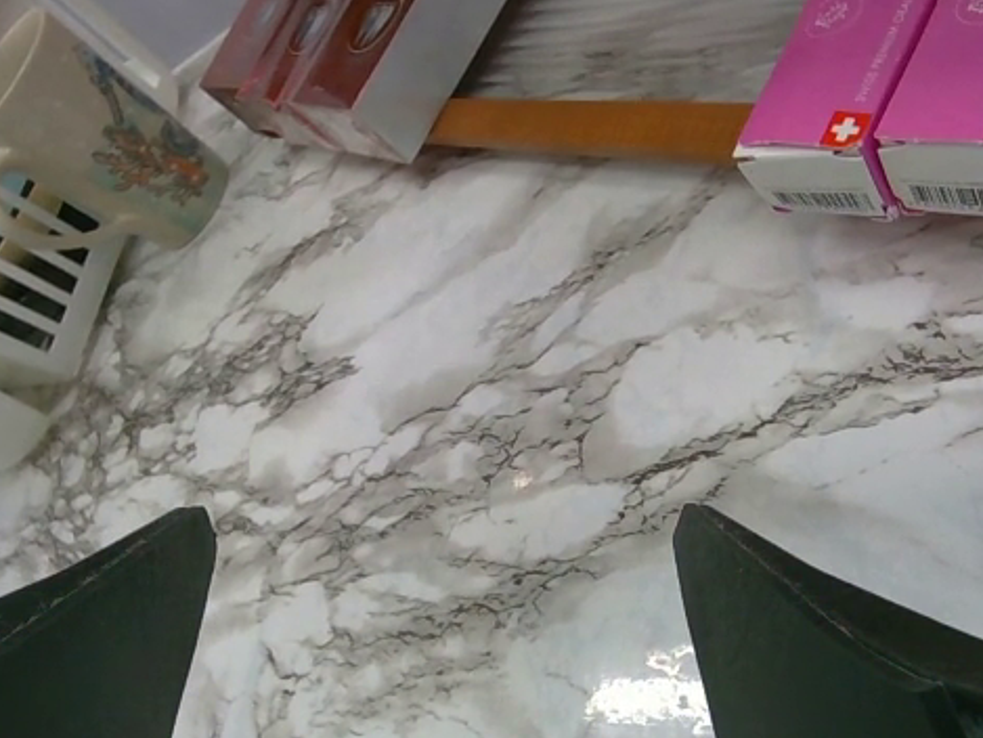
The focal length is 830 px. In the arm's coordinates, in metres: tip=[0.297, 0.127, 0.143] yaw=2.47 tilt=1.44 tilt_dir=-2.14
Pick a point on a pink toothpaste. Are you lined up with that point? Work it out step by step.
Pink toothpaste: pixel (981, 89)
Where the gripper would land if lowered straight down: (722, 665)
Error right in the picture ≈ 0.109 m
Error up in the picture ≈ 0.104 m
Picture right, in the arm's axes = (cos(yaw), sin(yaw)) = (cos(2.47), sin(2.47)) = (-0.783, 0.622)
Picture up, in the arm's axes = (-sin(yaw), cos(yaw)) = (-0.622, -0.783)
Move = error right · picture right + error up · picture up = 0.109 · (-0.783, 0.622) + 0.104 · (-0.622, -0.783) = (-0.150, -0.014) m
Goal = tip + move = (0.297, 0.127) + (-0.150, -0.014) = (0.147, 0.113) m
Length of the move = √((-0.150)² + (-0.014)²) = 0.151 m
Lined up (within 0.02 m)? 0.151 ≥ 0.02, so no
